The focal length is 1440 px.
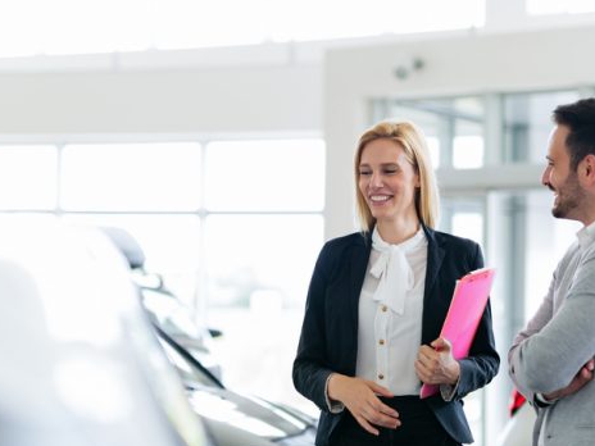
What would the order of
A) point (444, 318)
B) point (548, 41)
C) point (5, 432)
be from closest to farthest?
point (5, 432) < point (444, 318) < point (548, 41)

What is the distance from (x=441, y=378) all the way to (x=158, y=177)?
15.5 m

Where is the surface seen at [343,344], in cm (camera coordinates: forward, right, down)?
(331, 11, 28)

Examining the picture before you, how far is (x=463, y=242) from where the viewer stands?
3.40 meters

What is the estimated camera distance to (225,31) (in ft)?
60.6

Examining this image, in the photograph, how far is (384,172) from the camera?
11.0 ft

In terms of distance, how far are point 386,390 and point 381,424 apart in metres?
0.08

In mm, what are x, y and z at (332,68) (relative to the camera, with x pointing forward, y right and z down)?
(12221, 300, -1314)

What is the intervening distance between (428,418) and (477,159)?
8.52m

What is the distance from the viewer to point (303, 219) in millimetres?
18083

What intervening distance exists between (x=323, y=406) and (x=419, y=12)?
47.2 ft

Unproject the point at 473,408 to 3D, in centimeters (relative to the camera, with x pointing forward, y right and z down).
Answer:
(1189, 147, 154)

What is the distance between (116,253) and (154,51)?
53.8ft

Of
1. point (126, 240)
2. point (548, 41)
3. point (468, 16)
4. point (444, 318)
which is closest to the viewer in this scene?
point (444, 318)

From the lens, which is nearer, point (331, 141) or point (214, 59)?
point (331, 141)

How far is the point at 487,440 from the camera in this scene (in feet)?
38.0

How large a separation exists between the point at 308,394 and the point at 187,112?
13901mm

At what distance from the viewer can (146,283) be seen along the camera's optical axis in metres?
6.16

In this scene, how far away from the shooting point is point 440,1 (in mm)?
17131

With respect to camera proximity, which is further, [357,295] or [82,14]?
[82,14]

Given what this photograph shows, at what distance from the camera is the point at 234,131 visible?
16784 mm

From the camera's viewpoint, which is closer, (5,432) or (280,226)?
(5,432)

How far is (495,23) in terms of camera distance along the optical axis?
614 inches
